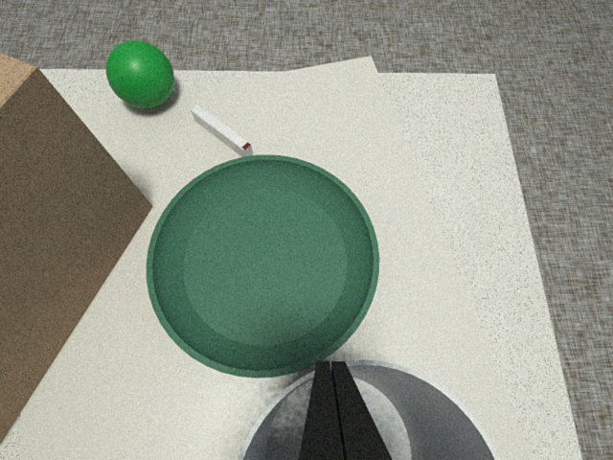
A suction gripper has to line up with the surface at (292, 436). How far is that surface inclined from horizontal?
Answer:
0°
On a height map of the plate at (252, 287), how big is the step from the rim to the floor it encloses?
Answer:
18 mm
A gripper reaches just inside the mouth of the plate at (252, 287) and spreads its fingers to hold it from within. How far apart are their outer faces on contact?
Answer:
164 mm
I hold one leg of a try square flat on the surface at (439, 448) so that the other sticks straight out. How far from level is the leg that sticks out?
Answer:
0°
